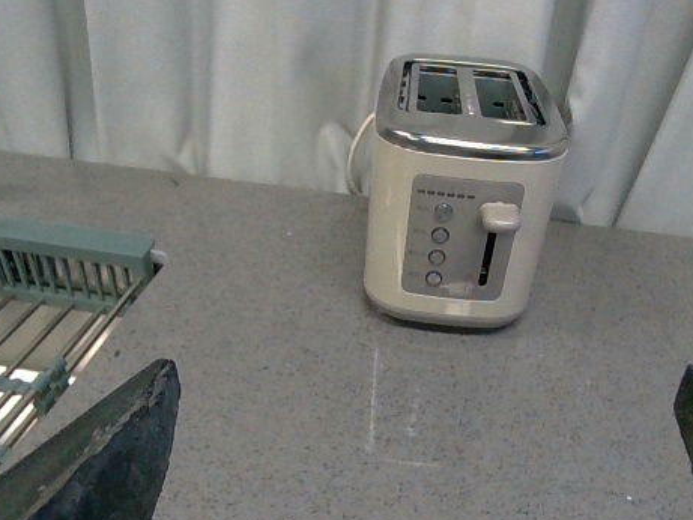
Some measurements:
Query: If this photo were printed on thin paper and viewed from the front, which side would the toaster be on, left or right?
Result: right
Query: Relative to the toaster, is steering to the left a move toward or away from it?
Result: away from
